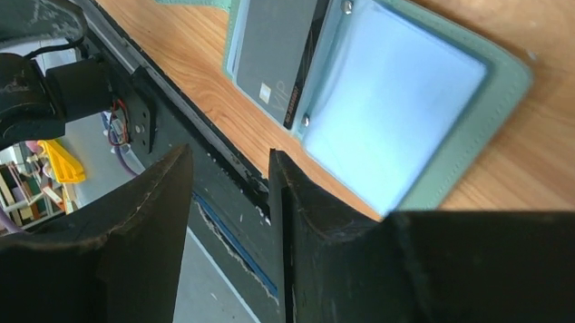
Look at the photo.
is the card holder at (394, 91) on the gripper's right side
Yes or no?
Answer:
Yes
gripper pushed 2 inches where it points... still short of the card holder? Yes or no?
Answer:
No
